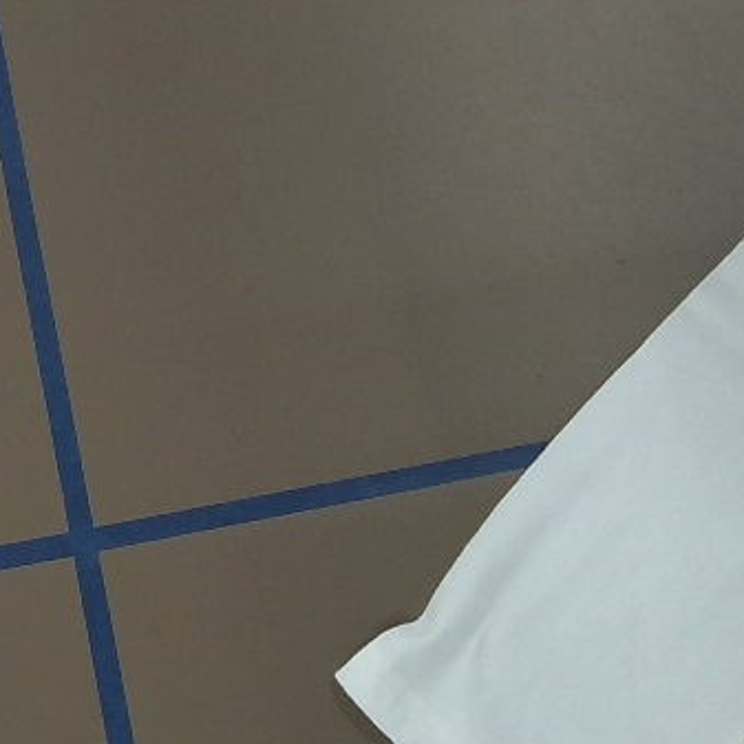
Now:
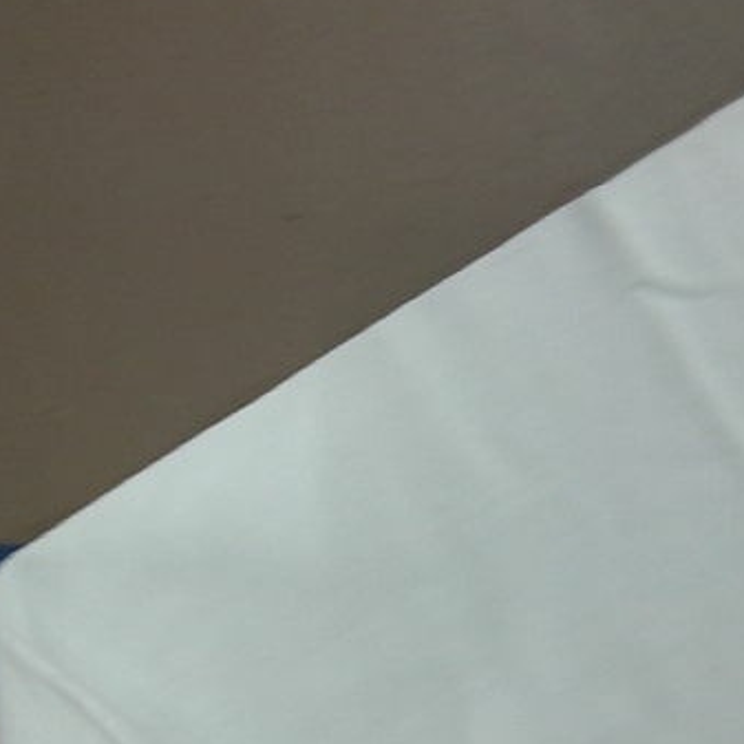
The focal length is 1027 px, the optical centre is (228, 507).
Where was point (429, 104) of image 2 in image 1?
[563, 247]
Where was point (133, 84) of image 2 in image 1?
[430, 267]
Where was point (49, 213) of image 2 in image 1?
[408, 330]
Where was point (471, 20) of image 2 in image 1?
[573, 206]
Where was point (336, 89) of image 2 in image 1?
[519, 250]
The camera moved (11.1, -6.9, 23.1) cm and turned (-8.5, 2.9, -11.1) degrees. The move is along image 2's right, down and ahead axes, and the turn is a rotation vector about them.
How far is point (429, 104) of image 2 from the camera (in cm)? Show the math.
In image 1: (563, 247)
Lens distortion: small
Corrected for the turn = (563, 247) rotated by (8.5, -2.9, 11.1) degrees = (580, 152)
Parallax in x = 580 - 429 = 151 px
Pixels from centre = 580 - 228 = 352 px
Depth = (focal length * move right - pixels from centre * move ahead) / parallax = (1027 * 11.1 - 352 * 23.1) / 151 = (11399.7 - 8131.2) / 151 = 3268.5 / 151 = 21.6 cm
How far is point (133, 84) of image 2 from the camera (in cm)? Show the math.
In image 1: (430, 267)
Lens distortion: small
Corrected for the turn = (430, 267) rotated by (8.5, -2.9, 11.1) degrees = (443, 144)
Parallax in x = 443 - 133 = 310 px
Pixels from centre = 443 - 228 = 215 px
Depth = (focal length * move right - pixels from centre * move ahead) / parallax = (1027 * 11.1 - 215 * 23.1) / 310 = (11399.7 - 4966.5) / 310 = 6433.2 / 310 = 20.8 cm
